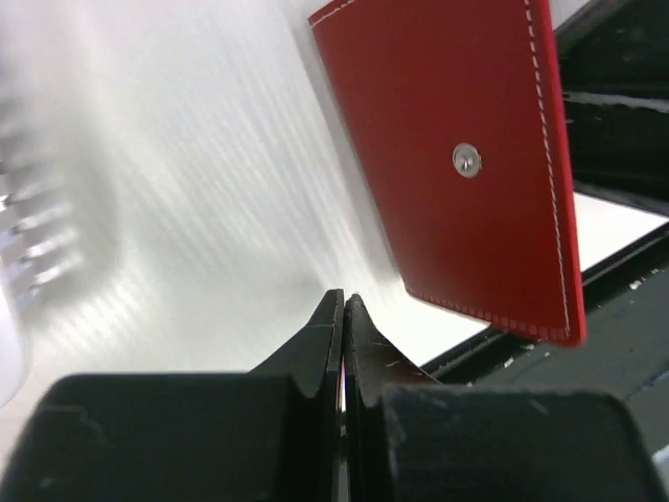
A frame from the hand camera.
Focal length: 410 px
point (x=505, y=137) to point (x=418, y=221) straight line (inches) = 2.0
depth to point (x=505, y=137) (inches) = 3.7
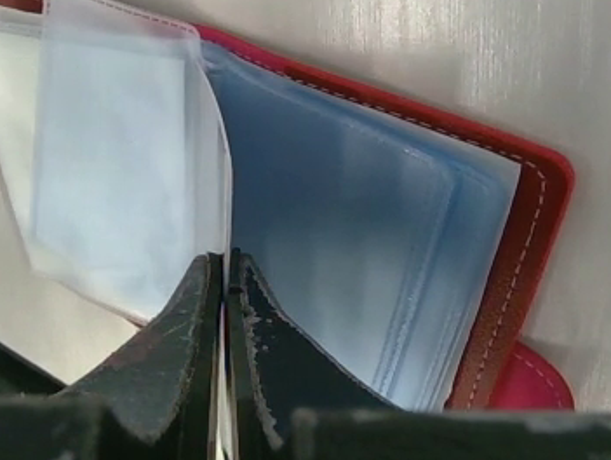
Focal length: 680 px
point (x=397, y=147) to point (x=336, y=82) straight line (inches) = 0.7
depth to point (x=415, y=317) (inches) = 5.9
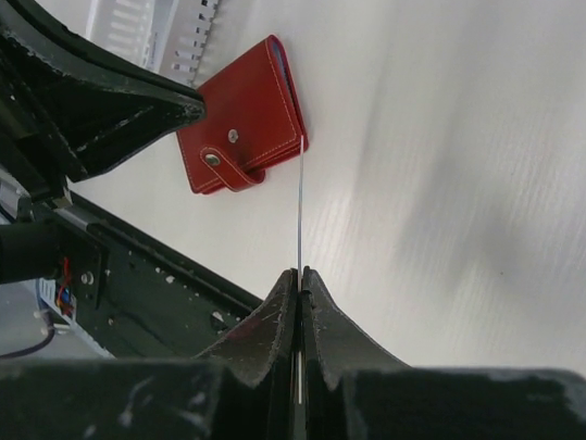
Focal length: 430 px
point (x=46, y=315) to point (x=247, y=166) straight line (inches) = 15.3
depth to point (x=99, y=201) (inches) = 17.4
